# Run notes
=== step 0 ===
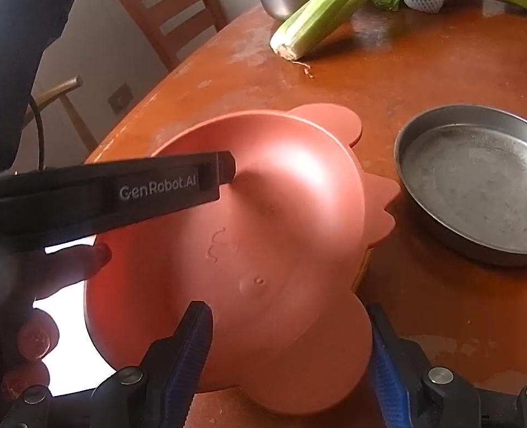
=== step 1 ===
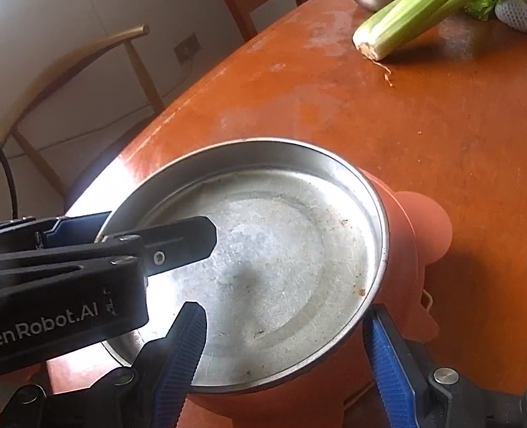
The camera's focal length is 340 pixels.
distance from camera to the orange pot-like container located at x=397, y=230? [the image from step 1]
14.5cm
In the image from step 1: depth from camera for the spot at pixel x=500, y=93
26.2cm
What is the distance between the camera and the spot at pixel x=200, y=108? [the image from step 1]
34.0cm
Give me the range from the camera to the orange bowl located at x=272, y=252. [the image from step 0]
15.9cm
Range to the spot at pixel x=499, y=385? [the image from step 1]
13.2cm
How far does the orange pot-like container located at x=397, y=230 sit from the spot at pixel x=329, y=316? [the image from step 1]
5.1cm
